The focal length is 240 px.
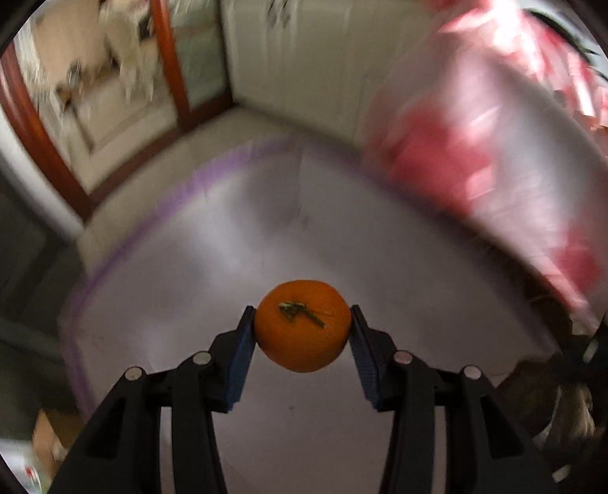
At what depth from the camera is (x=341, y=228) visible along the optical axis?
221 mm

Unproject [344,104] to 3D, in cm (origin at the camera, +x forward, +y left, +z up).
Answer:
(79.7, -15.4, 54.4)

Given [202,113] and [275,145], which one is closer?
[275,145]

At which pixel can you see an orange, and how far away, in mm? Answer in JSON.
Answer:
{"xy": [303, 326], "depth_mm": 90}

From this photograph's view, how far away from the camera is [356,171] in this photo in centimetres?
16.2

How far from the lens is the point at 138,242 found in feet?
0.452

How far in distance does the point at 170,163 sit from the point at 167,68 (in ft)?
1.774

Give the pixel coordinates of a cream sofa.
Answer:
(130,50)

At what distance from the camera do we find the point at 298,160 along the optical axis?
0.195 m

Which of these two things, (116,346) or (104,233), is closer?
(116,346)

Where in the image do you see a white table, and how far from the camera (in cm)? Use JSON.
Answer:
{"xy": [266, 238], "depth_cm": 25.0}

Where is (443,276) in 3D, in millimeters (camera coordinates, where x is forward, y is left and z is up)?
(159, -105, -22)

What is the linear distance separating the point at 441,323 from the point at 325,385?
4.75 inches

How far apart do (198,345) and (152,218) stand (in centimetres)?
12.6

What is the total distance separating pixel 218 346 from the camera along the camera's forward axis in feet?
0.256

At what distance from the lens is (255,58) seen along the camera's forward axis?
2.822 ft

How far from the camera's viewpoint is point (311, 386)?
18.6cm

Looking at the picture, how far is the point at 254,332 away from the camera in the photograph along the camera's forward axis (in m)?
0.100

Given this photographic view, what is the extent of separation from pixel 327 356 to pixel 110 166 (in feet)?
5.243

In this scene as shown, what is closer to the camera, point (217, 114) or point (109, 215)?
point (109, 215)
